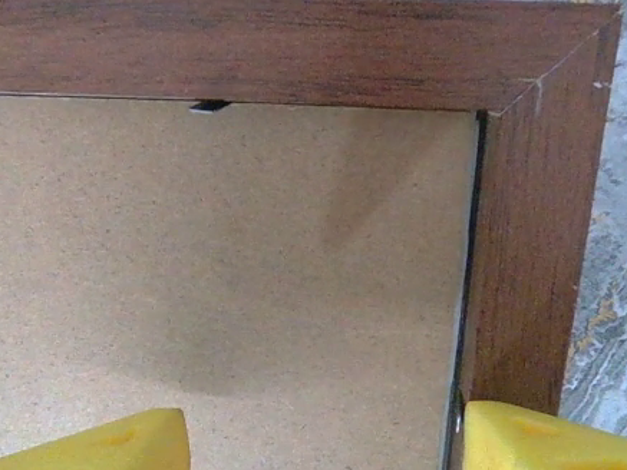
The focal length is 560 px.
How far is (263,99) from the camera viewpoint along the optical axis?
82mm

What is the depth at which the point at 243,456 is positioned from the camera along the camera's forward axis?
10.7 cm

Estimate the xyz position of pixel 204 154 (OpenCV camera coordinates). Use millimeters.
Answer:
(-18, -13, 91)

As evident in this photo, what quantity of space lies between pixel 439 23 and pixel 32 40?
0.195 feet

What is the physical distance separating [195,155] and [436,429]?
6.5cm

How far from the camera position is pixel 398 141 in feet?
0.288

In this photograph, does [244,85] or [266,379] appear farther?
[266,379]

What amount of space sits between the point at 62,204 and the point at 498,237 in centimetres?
7.2

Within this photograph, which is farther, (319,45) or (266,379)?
(266,379)

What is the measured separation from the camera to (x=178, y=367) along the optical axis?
0.338ft

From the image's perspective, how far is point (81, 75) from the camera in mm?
83

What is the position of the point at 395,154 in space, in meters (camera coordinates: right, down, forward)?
(0.013, -0.013, 0.088)

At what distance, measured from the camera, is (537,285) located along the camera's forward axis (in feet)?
0.282

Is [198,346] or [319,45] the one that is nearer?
[319,45]

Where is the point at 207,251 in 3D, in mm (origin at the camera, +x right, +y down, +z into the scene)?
(-18, 3, 96)

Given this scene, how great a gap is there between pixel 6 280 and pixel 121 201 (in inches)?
1.07

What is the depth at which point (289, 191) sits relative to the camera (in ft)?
0.301

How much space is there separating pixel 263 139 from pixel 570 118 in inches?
1.81

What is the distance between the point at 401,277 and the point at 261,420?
0.038 meters

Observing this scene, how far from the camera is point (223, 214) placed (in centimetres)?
9.4

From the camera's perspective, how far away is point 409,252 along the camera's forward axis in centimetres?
9.3
